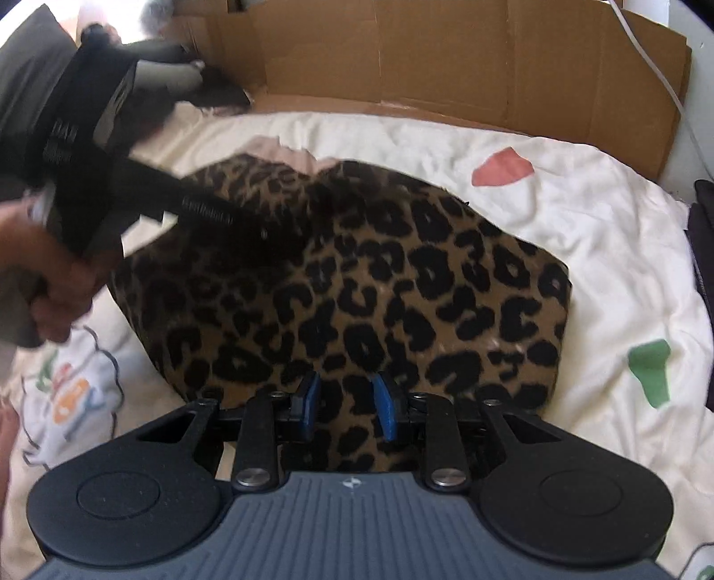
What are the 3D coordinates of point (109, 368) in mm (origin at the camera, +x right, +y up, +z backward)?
(-194, -52, -208)

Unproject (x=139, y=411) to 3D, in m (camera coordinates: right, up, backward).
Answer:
(-0.146, -0.074, -0.184)

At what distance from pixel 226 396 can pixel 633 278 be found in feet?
0.97

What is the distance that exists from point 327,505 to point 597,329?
21.0cm

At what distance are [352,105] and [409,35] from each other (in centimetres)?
16.3

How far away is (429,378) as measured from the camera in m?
0.16

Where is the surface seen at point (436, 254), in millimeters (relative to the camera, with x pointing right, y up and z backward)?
(47, 27, -183)

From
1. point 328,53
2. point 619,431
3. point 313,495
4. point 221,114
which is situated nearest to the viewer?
point 313,495

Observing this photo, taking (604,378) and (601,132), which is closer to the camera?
(604,378)

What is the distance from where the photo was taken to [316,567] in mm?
36

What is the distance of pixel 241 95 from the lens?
0.57 m

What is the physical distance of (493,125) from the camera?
1.293 feet

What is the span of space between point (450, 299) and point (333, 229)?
8.8 centimetres

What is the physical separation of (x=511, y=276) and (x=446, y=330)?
51mm

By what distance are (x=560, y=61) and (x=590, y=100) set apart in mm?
60

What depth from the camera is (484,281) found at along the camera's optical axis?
174 millimetres

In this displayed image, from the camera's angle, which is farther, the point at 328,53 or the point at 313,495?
the point at 328,53

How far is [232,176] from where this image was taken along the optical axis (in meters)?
0.28

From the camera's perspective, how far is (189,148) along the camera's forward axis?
0.41 metres

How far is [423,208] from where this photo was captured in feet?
0.64

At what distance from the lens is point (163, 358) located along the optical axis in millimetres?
179

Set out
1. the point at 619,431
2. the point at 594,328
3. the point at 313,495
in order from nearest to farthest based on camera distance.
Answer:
the point at 313,495 < the point at 619,431 < the point at 594,328

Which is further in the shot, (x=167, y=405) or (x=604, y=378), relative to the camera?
(x=167, y=405)
